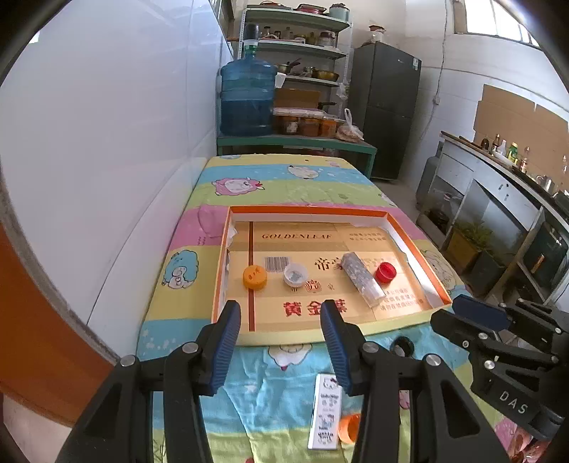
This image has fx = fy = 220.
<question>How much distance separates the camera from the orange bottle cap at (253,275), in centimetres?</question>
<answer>26.2</answer>
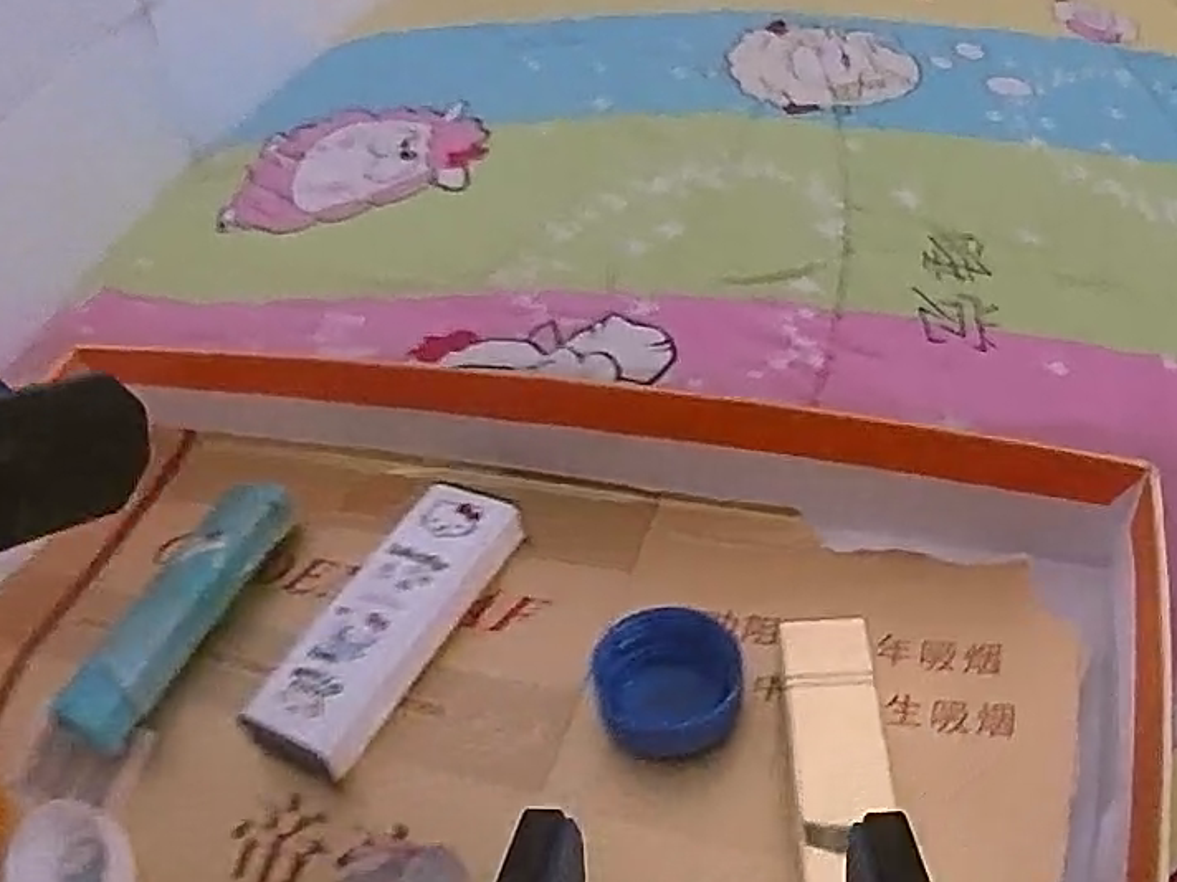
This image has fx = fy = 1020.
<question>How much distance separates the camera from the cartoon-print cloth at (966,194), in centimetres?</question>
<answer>33.6</answer>
